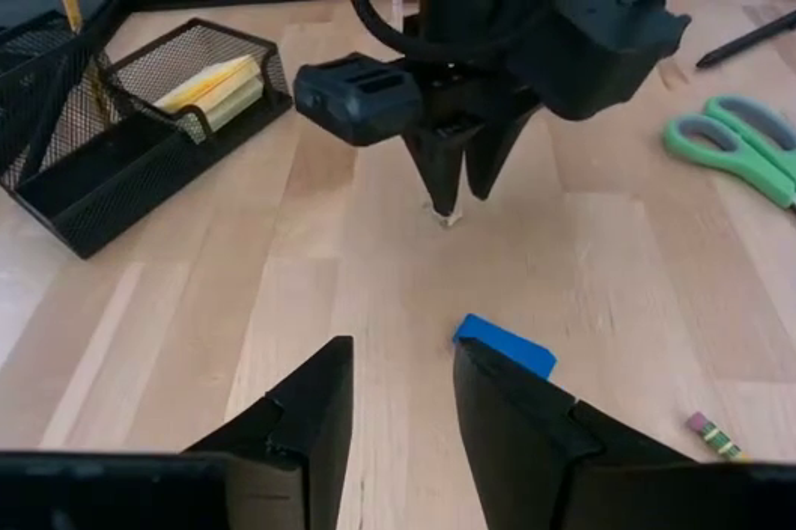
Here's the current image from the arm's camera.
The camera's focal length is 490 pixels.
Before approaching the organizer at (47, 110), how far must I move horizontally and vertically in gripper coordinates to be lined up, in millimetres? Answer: Left: 221 mm, then up: 49 mm
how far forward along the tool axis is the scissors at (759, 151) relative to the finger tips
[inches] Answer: 8.8 in
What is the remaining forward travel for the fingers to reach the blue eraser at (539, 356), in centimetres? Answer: 11.9 cm
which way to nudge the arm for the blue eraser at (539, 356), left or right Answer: Right
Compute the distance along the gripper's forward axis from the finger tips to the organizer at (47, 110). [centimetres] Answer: 24.4 cm
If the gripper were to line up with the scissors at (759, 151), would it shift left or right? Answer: Right
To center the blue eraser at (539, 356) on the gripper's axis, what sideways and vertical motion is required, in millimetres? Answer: Right: 79 mm, then down: 65 mm
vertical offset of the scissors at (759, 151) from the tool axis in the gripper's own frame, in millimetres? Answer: Up: 25 mm
